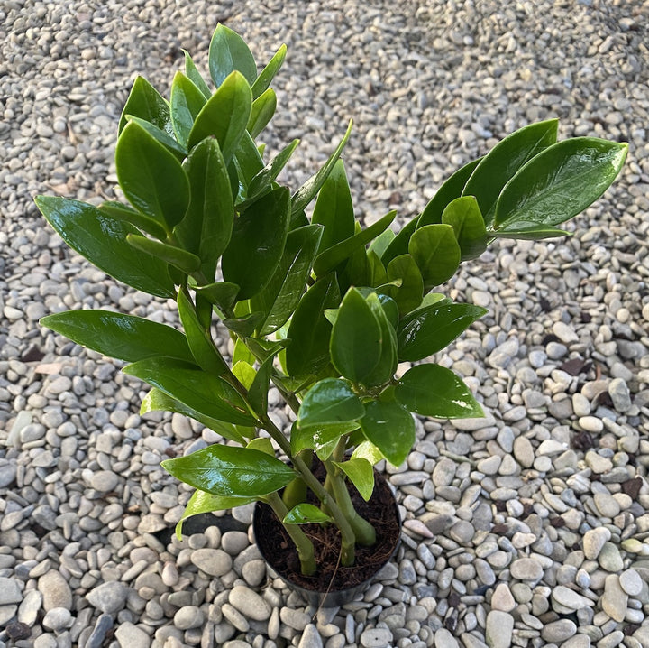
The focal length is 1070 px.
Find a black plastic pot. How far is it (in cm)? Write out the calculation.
Location: (332, 591)
Edge pixels: (265, 559), (397, 548)
Size in pixels = sqrt((397 - 265)^2 + (559 - 548)^2) = 132 px
Real size ≈ 11.5 cm
Depth = focal length * real size / size in pixels = 1070 * 11.5 / 132 = 93.2 cm
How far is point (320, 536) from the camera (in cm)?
92.9
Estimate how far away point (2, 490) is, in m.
1.063
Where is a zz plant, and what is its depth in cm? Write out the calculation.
Location: (297, 287)
Edge pixels: (45, 319), (563, 233)
Size in pixels = sqrt((563 - 45)^2 + (319 - 233)^2) = 525 px
Real size ≈ 32.0 cm
Depth = focal length * real size / size in pixels = 1070 * 32.0 / 525 = 65.2 cm
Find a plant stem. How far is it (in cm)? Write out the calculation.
Location: (295, 536)
Edge pixels: (271, 493), (315, 572)
Size in pixels = sqrt((315 - 271)^2 + (572 - 493)^2) = 90 px
Real size ≈ 7.3 cm
Depth = focal length * real size / size in pixels = 1070 * 7.3 / 90 = 86.8 cm
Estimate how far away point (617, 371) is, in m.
1.183
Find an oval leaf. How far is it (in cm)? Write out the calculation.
Location: (105, 245)
Edge pixels: (37, 196), (174, 293)
Size in pixels = sqrt((174 - 37)^2 + (293 - 196)^2) = 168 px
Real size ≈ 10.2 cm
Depth = focal length * real size / size in pixels = 1070 * 10.2 / 168 = 65.0 cm
